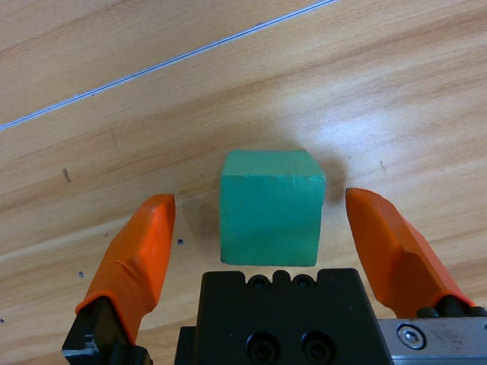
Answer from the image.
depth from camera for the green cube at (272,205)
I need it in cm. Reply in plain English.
The scene depth at the green cube at (272,205) is 11.7cm.
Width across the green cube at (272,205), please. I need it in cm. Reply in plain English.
To fit around the green cube at (272,205), the fingers should spread 4.0cm.
